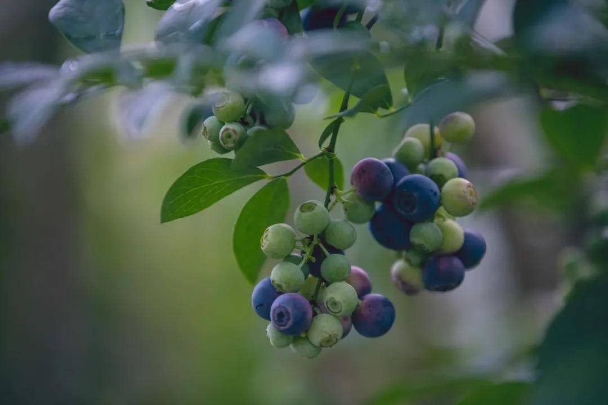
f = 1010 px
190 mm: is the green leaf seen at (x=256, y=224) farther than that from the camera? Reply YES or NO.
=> YES
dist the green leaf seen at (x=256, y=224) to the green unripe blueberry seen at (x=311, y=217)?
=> about 36 mm
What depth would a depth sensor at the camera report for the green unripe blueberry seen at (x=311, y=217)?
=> about 296 mm
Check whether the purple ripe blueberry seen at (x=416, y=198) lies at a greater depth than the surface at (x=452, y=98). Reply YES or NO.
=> YES
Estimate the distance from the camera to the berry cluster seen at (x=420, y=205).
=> about 312 mm
